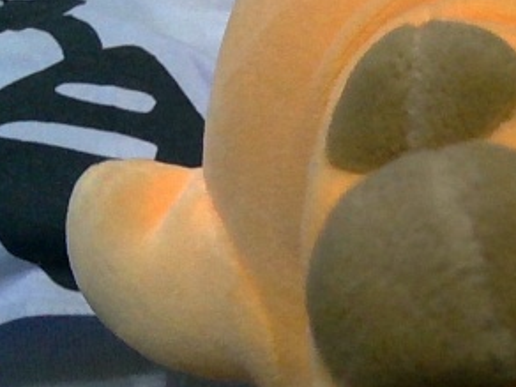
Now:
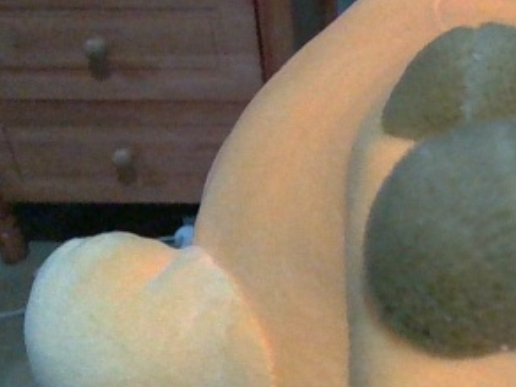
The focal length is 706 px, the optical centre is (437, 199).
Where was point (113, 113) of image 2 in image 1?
hidden
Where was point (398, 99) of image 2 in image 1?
moved
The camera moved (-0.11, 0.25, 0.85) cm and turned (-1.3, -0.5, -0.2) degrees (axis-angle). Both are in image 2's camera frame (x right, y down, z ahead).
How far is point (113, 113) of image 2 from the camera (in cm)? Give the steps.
In image 1: hidden, so can't triangulate
Depth by eye ≈ 87.4 cm
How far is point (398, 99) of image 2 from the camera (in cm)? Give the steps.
In image 1: it moved, so can't triangulate
Depth by eye ≈ 7.9 cm
